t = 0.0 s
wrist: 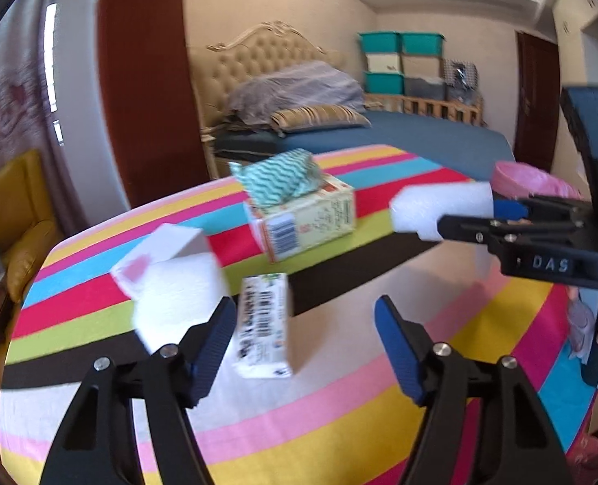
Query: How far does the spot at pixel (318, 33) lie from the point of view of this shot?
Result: approx. 219.5 cm
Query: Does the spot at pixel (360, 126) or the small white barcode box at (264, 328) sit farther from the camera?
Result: the spot at pixel (360, 126)
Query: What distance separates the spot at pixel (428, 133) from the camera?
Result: approx. 124.2 cm
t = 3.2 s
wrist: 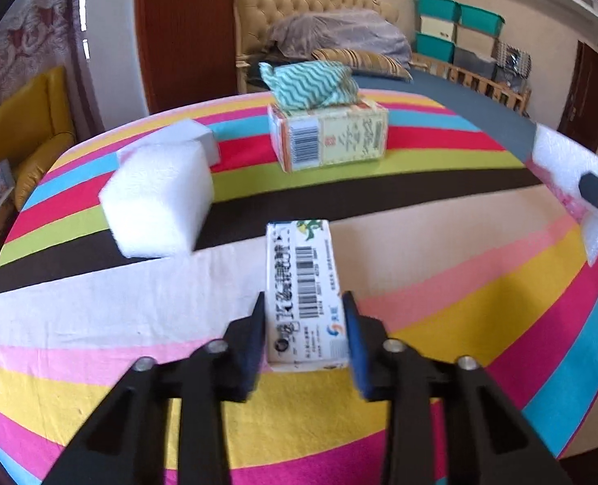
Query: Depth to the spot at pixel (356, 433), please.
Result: approx. 8.7 cm
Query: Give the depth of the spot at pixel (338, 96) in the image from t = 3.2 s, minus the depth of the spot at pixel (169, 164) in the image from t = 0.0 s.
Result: -45.9 cm
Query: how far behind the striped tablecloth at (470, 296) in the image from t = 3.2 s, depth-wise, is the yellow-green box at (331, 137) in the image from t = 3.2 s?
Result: approx. 6.2 cm
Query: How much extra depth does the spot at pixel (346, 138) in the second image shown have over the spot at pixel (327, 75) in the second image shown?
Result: approx. 3.1 cm
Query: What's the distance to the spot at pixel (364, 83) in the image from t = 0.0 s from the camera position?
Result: approx. 305.5 cm
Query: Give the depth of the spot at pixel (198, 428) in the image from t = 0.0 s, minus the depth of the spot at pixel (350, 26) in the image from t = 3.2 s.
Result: -115.3 cm
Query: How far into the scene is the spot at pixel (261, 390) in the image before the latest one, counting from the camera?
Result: approx. 14.1 cm
